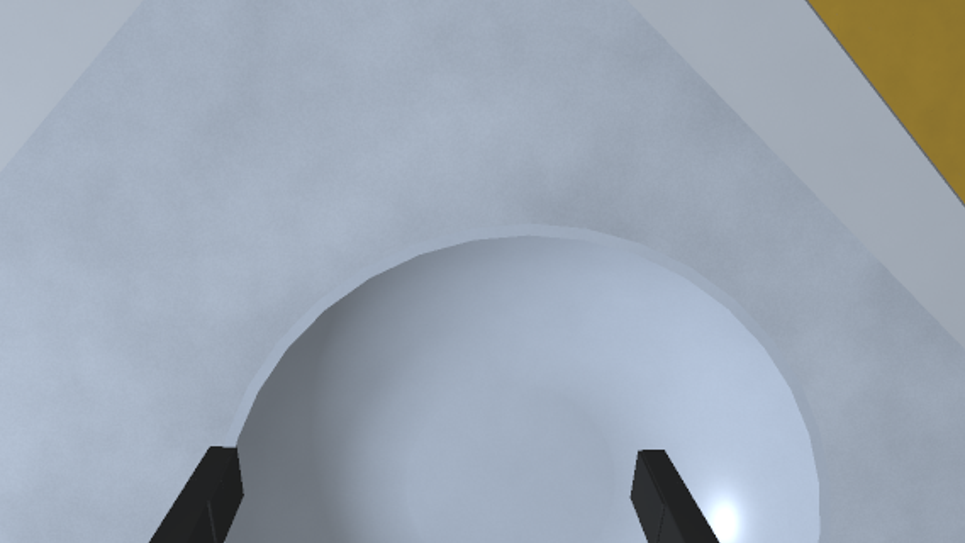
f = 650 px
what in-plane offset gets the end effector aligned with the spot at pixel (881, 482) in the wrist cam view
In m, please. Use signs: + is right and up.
0.149, -0.039

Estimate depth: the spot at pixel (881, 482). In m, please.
0.218

